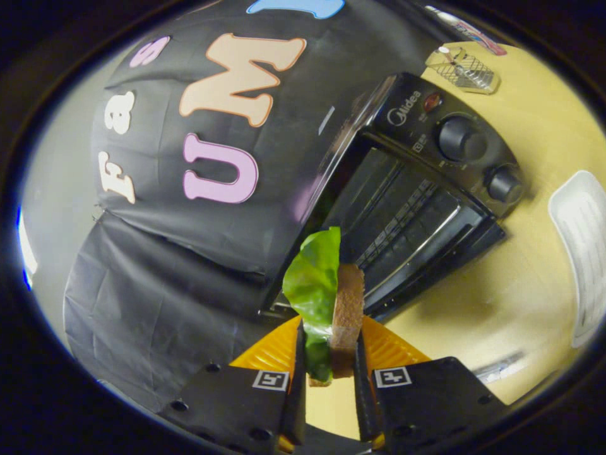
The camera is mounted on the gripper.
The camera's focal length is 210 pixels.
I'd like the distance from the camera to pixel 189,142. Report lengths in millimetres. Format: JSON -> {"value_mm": 567}
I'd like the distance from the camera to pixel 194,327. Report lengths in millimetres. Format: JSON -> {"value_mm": 731}
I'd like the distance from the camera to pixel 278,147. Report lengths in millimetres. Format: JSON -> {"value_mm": 595}
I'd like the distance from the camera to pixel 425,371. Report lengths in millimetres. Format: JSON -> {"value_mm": 52}
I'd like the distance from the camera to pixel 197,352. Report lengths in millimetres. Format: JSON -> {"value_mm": 670}
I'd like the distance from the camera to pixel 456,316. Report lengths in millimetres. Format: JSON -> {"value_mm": 180}
